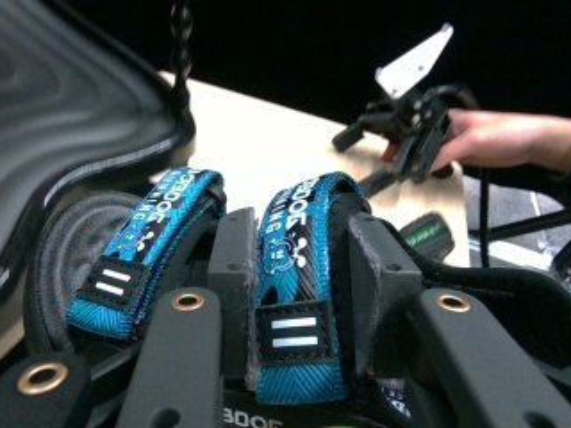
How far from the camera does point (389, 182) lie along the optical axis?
0.423 m

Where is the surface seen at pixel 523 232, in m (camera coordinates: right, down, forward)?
(0.844, 0.067, 1.421)

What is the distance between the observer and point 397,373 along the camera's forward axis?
8.0 cm

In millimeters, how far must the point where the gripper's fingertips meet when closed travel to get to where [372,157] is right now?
430

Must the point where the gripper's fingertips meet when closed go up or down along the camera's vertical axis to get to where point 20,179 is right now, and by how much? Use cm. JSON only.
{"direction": "up", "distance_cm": 2.8}

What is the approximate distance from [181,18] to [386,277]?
267mm

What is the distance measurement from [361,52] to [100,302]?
1400mm

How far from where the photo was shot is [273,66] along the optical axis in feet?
4.693

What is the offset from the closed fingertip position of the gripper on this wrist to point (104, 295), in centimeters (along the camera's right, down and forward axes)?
(-4.4, 1.1, -2.7)

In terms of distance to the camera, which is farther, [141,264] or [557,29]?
[557,29]

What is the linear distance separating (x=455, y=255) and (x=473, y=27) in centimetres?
108.4

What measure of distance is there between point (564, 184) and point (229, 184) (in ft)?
1.192

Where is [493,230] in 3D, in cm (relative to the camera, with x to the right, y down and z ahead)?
(75.7, 6.2, 145.8)

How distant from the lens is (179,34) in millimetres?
278

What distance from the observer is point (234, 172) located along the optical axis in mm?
441

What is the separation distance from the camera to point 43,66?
27.0cm

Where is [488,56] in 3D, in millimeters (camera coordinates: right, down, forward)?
(632, -495, 1246)

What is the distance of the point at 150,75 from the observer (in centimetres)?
30.5

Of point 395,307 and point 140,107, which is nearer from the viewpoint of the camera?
point 395,307

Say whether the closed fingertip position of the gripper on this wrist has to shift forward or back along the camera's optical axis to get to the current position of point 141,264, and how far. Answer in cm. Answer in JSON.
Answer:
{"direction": "back", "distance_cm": 2.5}

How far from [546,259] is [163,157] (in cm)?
162.2

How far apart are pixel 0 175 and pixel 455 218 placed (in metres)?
0.431

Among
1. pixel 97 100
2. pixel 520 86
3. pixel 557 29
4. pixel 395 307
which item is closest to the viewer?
pixel 395 307

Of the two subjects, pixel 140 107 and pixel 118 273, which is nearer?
pixel 118 273

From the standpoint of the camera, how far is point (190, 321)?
6.6 cm

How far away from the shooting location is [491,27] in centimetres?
119.5

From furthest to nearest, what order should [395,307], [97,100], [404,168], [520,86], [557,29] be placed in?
1. [520,86]
2. [557,29]
3. [404,168]
4. [97,100]
5. [395,307]
